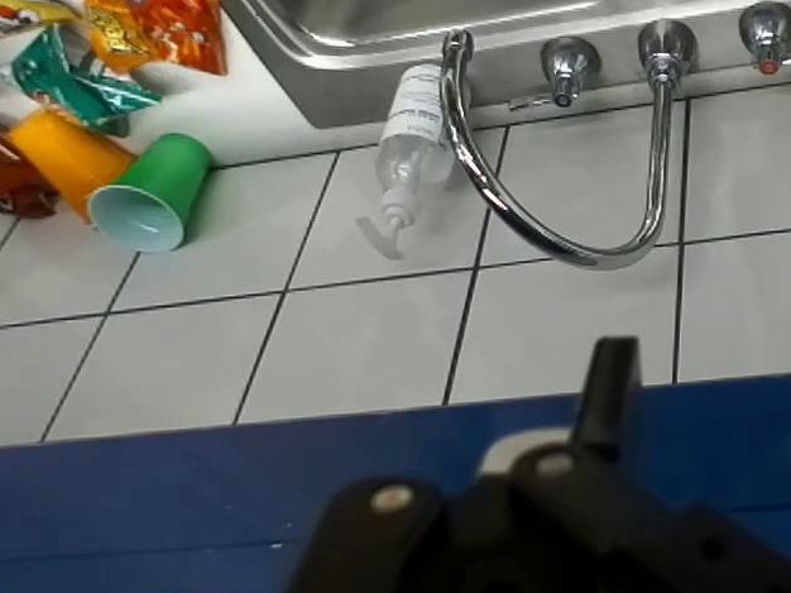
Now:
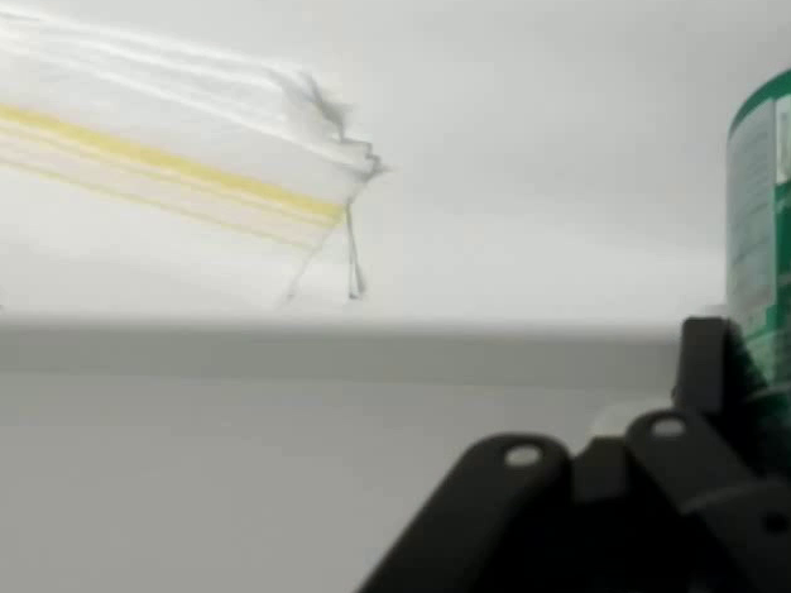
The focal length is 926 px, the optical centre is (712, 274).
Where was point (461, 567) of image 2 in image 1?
on the gripper
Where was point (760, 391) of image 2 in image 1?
moved
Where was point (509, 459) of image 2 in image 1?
on the gripper
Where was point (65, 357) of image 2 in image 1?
out of view
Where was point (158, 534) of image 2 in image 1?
out of view
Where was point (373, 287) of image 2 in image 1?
out of view
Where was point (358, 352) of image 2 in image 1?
out of view
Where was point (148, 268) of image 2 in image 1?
out of view
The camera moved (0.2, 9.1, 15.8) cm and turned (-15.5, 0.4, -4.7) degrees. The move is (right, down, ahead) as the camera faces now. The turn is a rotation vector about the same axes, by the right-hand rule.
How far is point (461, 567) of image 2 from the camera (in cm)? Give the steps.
Match in image 1: it moves with the camera, so can't triangulate
Depth ≈ 9.6 cm
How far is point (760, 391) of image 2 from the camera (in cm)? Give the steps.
Match in image 1: it moved, so can't triangulate
Depth ≈ 14.2 cm
